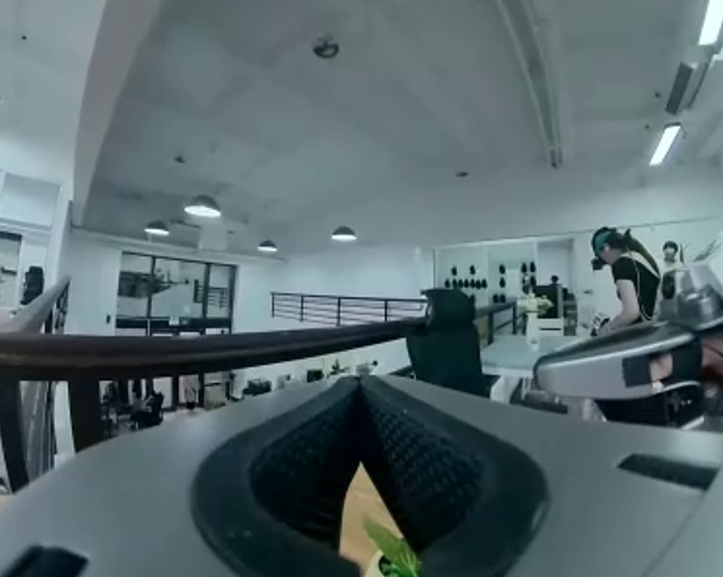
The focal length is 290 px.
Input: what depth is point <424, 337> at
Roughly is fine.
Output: 1.2 m
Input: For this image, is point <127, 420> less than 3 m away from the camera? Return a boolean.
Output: false
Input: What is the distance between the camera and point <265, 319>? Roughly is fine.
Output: 8.1 m
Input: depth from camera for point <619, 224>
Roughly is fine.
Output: 4.1 m
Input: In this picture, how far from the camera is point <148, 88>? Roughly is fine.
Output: 2.7 m
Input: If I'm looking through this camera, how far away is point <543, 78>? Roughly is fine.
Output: 2.4 m
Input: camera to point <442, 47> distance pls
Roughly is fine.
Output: 2.3 m
